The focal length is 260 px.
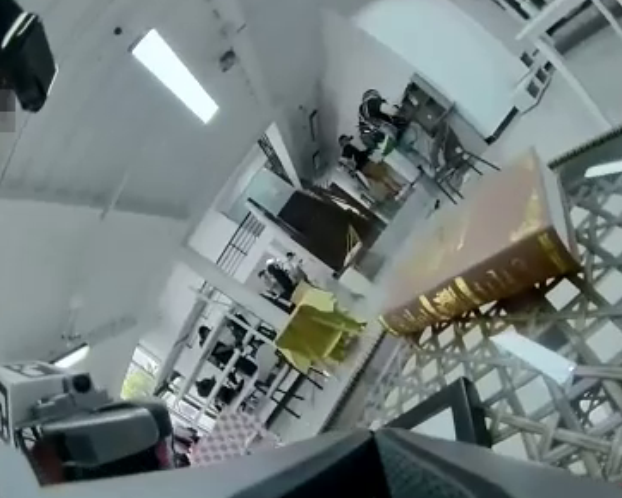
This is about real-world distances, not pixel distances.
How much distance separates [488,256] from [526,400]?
0.10 m

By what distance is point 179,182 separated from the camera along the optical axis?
333.8 cm

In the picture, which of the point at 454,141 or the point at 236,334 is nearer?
the point at 454,141

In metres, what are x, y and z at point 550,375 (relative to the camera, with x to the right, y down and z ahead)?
(0.144, 0.073, 0.101)

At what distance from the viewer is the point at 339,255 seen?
6.06 metres

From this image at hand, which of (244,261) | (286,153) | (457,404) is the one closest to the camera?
(457,404)

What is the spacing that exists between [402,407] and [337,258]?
18.735 feet

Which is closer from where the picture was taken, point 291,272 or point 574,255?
point 574,255

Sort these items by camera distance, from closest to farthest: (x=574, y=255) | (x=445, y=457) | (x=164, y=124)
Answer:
(x=445, y=457), (x=574, y=255), (x=164, y=124)

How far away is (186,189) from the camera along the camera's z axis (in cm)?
356.6

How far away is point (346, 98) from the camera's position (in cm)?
420.4

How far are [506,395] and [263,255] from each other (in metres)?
8.65

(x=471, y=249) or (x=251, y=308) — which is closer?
(x=471, y=249)

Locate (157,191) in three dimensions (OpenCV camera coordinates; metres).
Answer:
(-1.833, -0.716, 3.041)

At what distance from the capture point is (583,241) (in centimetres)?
13.2

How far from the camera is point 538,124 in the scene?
5.812 ft

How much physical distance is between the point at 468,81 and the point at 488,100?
0.34 meters

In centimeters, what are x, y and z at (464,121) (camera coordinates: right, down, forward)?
(180.3, -168.9, 277.3)

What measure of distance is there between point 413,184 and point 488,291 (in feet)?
14.51

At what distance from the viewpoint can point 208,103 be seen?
2.25 m

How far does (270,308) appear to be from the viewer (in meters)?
3.70

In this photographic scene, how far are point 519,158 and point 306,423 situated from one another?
2659 millimetres

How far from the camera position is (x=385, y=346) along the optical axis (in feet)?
1.09
